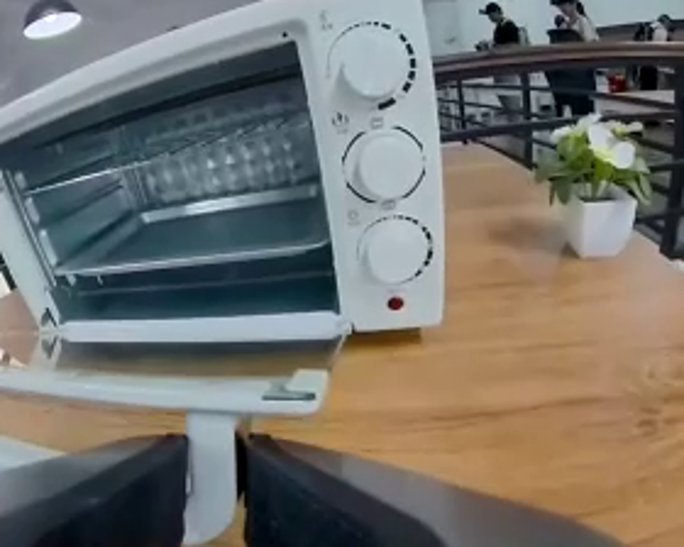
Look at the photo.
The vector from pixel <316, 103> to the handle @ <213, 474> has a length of 8.6 in.
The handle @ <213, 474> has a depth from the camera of 4.1 in.
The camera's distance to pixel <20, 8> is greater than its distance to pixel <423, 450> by 96.6 in.
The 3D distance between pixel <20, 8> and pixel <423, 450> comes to 220.5 in.
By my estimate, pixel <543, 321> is 13.3 in from the camera.
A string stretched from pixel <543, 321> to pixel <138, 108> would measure 16.5 in.
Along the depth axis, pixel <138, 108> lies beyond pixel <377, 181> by 1.5 in.
